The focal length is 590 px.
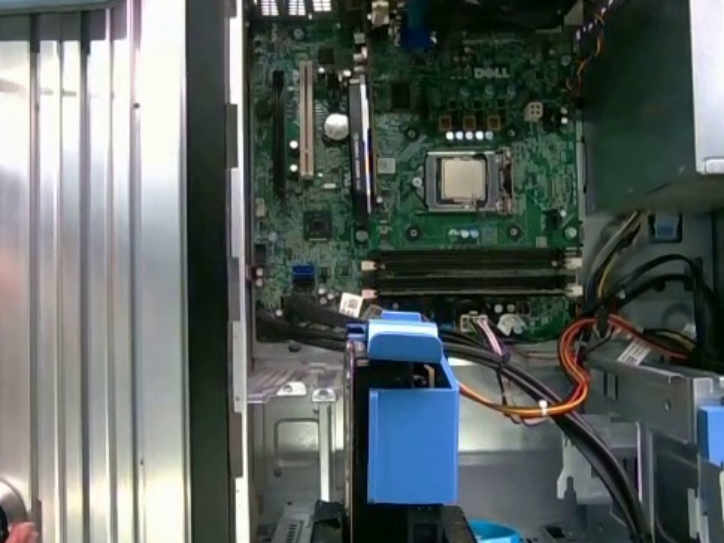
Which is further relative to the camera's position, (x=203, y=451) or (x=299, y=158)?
(x=299, y=158)

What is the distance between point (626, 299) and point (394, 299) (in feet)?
0.580

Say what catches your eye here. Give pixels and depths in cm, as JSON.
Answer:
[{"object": "motherboard", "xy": [433, 179], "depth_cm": 43.9}]

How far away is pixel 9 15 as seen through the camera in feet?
1.528

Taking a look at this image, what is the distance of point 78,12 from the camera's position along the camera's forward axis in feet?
1.528

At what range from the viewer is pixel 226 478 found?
0.277m

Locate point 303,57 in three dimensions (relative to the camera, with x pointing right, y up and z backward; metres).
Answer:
(-0.044, 0.161, -0.448)

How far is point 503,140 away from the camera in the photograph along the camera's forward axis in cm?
44.6

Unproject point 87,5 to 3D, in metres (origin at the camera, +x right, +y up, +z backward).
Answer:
(-0.203, 0.197, -0.438)

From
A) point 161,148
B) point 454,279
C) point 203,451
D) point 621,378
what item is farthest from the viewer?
point 161,148

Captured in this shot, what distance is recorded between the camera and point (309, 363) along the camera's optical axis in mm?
440

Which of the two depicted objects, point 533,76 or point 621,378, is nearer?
point 621,378

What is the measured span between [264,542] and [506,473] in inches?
7.38

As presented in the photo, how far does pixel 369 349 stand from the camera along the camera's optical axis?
12.8 centimetres

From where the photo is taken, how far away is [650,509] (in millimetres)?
336

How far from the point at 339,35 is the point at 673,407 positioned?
34.0 centimetres

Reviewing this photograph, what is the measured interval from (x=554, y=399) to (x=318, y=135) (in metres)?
0.249

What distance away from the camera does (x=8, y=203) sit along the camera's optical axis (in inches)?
18.02
